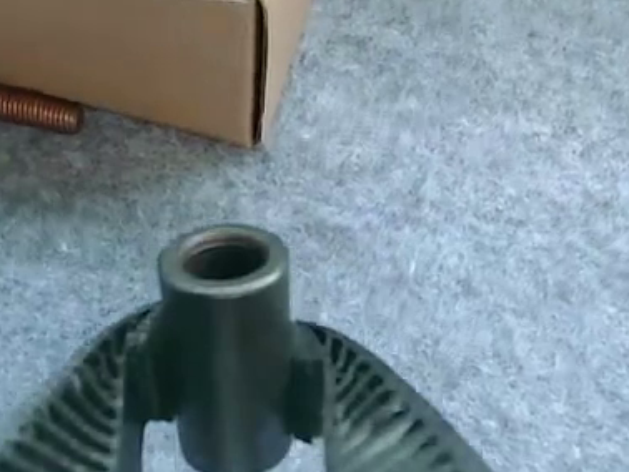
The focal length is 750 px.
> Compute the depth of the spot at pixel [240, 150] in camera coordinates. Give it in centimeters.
23.2
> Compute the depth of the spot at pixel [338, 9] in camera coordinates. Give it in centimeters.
25.7
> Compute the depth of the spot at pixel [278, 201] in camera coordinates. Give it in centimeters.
22.6
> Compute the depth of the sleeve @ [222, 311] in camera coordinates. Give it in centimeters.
10.4
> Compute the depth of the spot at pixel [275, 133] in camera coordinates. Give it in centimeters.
23.6
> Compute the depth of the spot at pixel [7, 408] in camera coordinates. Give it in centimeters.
19.6
